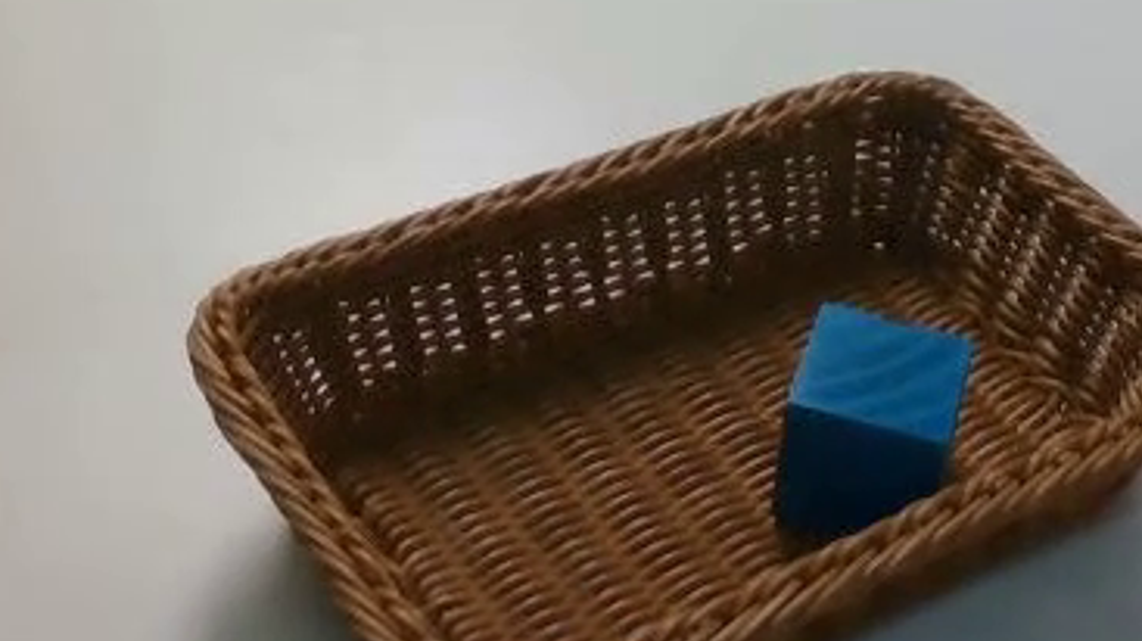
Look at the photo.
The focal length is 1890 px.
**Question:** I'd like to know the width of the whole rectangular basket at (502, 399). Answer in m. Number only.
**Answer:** 0.179

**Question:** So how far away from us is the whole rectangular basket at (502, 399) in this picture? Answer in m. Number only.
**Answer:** 0.629

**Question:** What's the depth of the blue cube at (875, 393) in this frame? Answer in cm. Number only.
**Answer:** 56.3

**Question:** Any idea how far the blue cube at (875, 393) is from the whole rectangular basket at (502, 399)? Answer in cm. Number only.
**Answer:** 13.5

